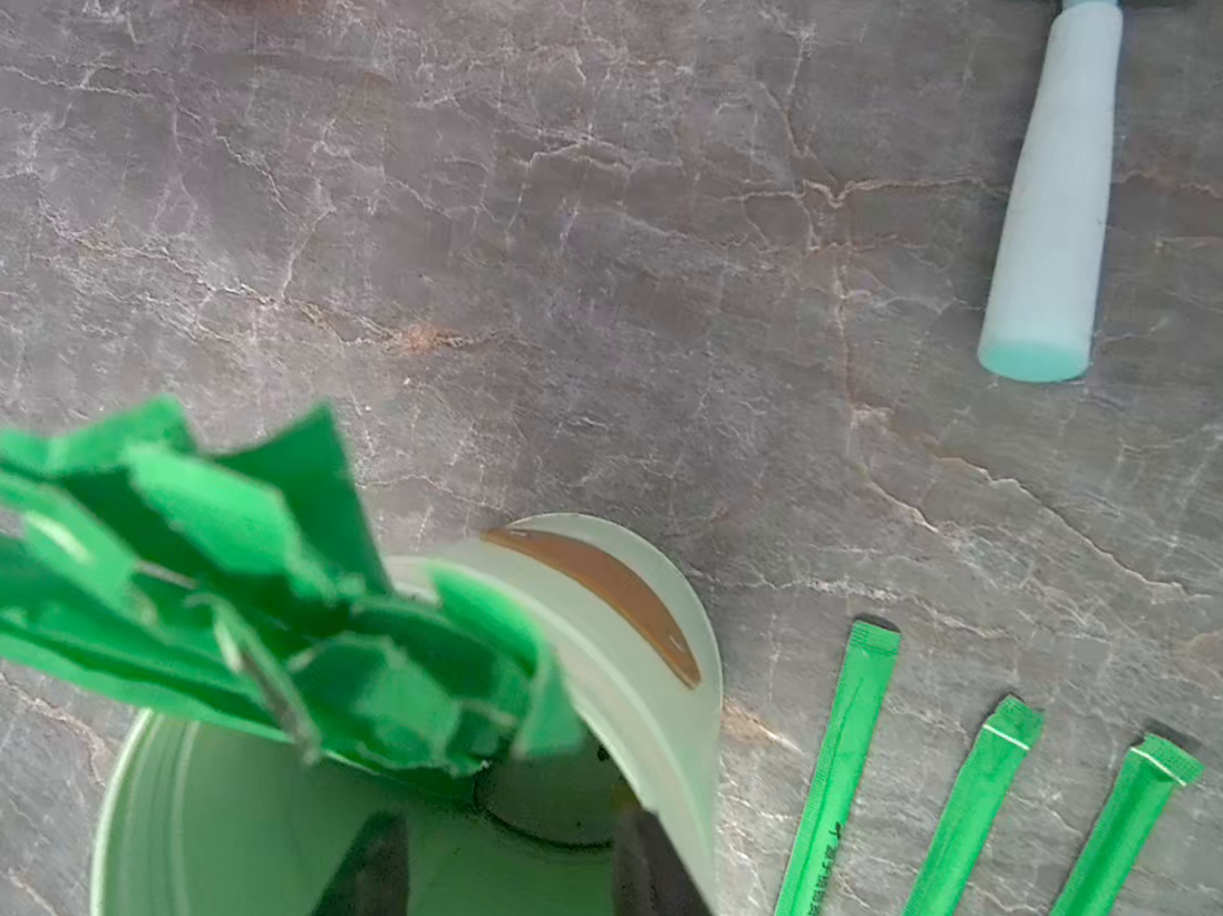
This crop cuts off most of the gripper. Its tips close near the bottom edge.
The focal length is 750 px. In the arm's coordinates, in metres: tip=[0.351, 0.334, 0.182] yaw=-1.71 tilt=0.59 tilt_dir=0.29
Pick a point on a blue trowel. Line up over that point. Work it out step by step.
Blue trowel: pixel (1095, 18)
Where the gripper would land: (639, 631)
Gap right in the image ≈ 0.132 m
Gap up in the image ≈ 0.172 m
Image right, in the arm's axes = (cos(yaw), sin(yaw)) = (cos(-1.71), sin(-1.71)) = (-0.139, -0.990)
Image up, in the arm's axes = (-sin(yaw), cos(yaw)) = (0.990, -0.139)
Move = gap right × image right + gap up × image up = 0.132 × (-0.139, -0.990) + 0.172 × (0.990, -0.139) = (0.152, -0.155) m
Goal = tip + move = (0.351, 0.334) + (0.152, -0.155) = (0.503, 0.179) m
Distance to move = √(0.152² + (-0.155)²) = 0.217 m
Lined up before the move (within 0.02 m)? 0.217 ≥ 0.02, so no
